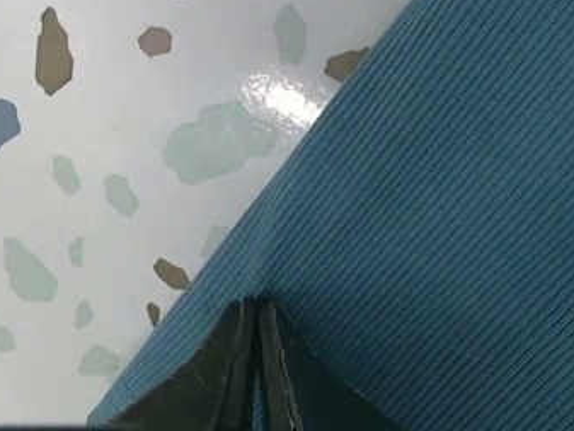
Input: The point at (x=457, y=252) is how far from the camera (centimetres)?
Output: 13.6
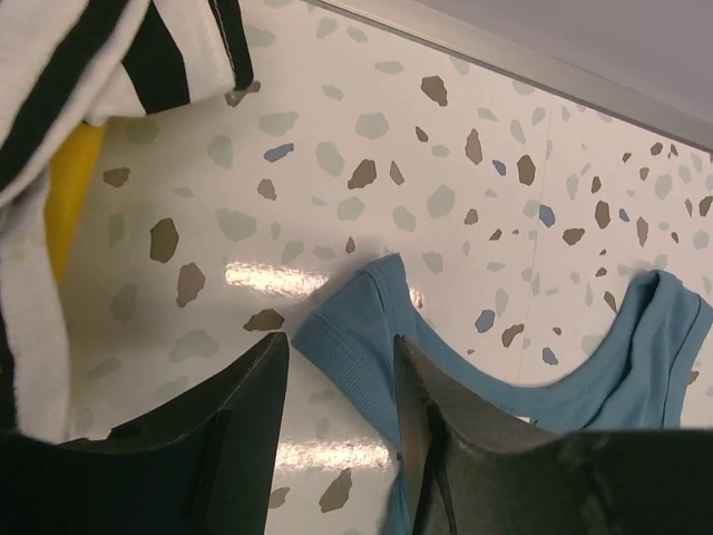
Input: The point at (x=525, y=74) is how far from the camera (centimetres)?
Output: 27.5
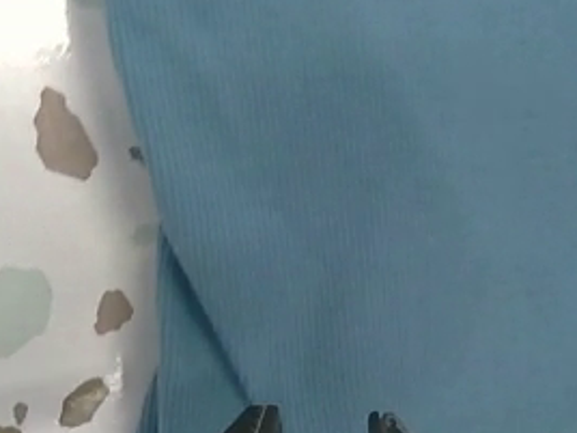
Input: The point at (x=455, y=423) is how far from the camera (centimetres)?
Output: 22.2
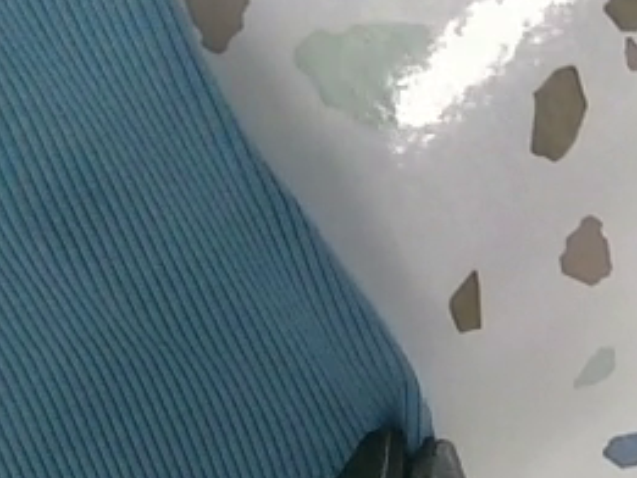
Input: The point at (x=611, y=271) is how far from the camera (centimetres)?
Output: 14.8
